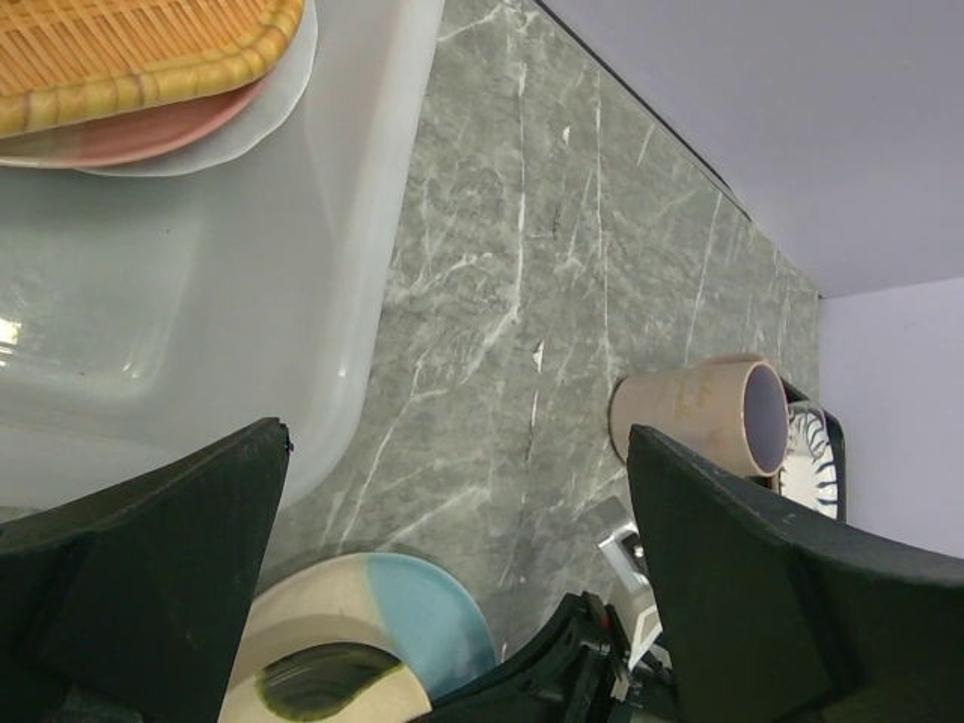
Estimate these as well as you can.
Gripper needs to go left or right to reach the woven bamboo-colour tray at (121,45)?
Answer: Left, no doubt.
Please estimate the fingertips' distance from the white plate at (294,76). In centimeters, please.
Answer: Distance is 20 cm.
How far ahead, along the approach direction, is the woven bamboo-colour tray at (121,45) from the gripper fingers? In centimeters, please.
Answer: Around 13 cm forward.
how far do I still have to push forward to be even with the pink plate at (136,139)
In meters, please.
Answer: Roughly 0.11 m ahead of the tips.
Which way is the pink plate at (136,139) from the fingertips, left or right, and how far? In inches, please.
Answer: Something like 5 in to the left.
